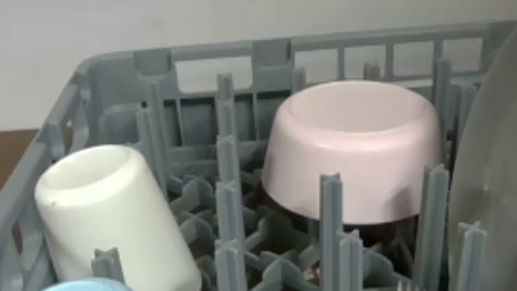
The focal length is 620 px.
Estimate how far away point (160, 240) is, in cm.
31.4
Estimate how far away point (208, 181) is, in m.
0.47
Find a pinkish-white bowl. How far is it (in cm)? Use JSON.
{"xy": [358, 126], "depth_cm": 35.4}
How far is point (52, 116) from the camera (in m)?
0.38
